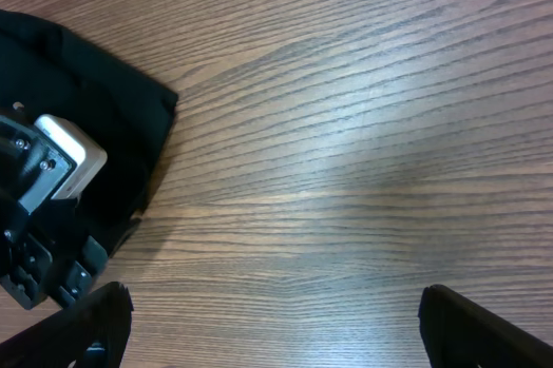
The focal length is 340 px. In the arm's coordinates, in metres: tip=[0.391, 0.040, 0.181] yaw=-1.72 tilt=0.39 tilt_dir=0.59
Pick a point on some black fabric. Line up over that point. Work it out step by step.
Black fabric: pixel (30, 63)
Going straight down, the gripper lands at: (339, 188)
Error right in the image ≈ -0.291 m
Error up in the image ≈ 0.108 m
Image right, in the arm's axes = (cos(yaw), sin(yaw)) = (cos(-1.72), sin(-1.72)) = (-0.149, -0.989)
Image up, in the arm's axes = (-sin(yaw), cos(yaw)) = (0.989, -0.149)
Move = error right × image right + error up × image up = -0.291 × (-0.149, -0.989) + 0.108 × (0.989, -0.149) = (0.150, 0.272) m
Target = tip + move = (0.391, 0.040) + (0.150, 0.272) = (0.541, 0.312) m
Length of the move = √(0.150² + 0.272²) = 0.311 m
Lined up already (within 0.02 m)? 0.311 ≥ 0.02, so no
